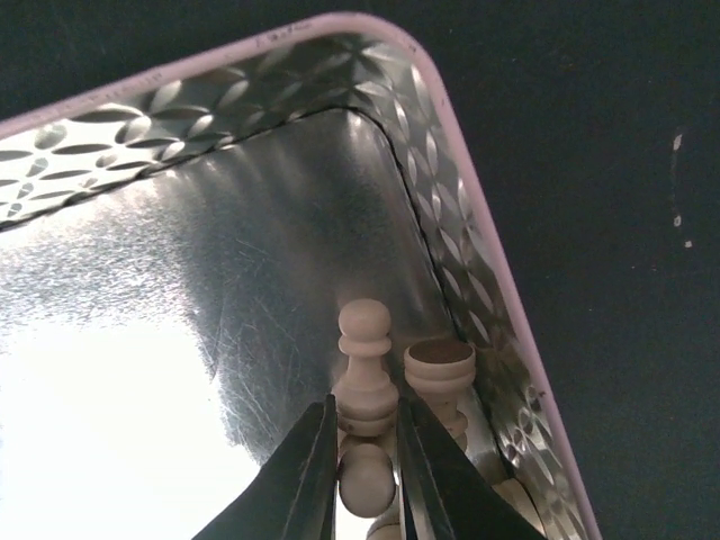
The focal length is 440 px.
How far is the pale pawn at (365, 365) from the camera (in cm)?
9.4
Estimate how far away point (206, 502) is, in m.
0.11
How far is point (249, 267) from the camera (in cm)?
10.5
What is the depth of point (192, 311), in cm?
10.6
